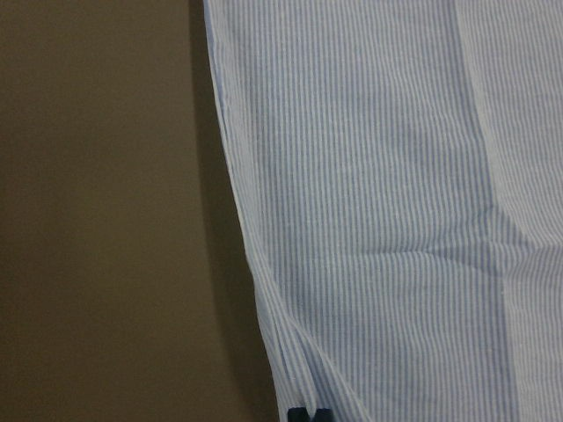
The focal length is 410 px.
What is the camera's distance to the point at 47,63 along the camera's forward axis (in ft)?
0.616

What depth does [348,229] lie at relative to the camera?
0.186 m

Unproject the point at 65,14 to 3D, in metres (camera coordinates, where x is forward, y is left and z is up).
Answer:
(0.193, 0.102, 0.094)

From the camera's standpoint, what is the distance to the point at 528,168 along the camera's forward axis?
0.200 m

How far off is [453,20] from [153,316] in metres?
0.205

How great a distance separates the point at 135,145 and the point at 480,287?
0.170m

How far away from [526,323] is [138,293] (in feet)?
0.569

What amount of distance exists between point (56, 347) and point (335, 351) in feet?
0.379

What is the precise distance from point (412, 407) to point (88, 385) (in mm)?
135

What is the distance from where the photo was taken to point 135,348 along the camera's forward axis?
169 millimetres

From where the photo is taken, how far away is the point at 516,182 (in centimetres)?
19.8

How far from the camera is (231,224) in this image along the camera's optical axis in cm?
18.2

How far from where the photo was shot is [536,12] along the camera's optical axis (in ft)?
0.709

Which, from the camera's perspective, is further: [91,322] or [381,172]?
[381,172]

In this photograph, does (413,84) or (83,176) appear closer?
(83,176)

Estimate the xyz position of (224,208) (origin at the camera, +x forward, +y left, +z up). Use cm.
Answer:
(18.3, 2.6, 0.2)

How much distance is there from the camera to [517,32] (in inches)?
8.41

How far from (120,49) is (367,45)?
0.391 feet

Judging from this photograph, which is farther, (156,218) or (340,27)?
(340,27)

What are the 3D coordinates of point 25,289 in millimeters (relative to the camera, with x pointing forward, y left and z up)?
(169, 107, -32)

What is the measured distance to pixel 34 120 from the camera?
182 mm
